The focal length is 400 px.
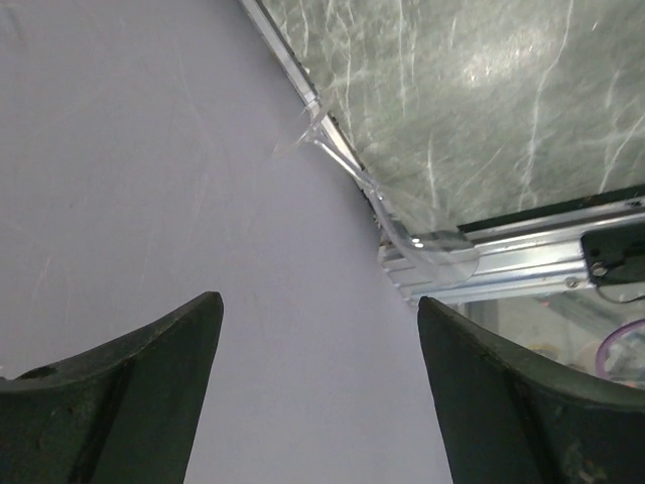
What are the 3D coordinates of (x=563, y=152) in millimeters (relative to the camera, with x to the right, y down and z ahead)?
(191, -72, 309)

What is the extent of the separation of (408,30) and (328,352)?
25.7 cm

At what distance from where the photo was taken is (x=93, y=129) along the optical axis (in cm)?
20.6

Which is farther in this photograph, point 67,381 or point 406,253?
point 406,253

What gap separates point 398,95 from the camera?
1.019 feet

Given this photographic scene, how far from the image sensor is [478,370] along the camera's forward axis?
0.10 m

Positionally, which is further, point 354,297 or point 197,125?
point 354,297

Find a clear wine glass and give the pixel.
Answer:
(403, 226)

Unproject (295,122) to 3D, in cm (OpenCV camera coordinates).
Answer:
(-2.4, -11.3, 36.5)

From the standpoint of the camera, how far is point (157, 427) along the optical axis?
9.4 cm

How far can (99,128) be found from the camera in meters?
0.21

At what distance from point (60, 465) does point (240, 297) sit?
208 millimetres

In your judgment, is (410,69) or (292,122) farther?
(292,122)

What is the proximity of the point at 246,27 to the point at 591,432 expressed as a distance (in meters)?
0.34

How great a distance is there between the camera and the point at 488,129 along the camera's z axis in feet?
1.02

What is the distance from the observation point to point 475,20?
25.8 cm

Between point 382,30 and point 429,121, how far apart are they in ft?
0.26

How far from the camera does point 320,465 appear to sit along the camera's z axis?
30.3cm
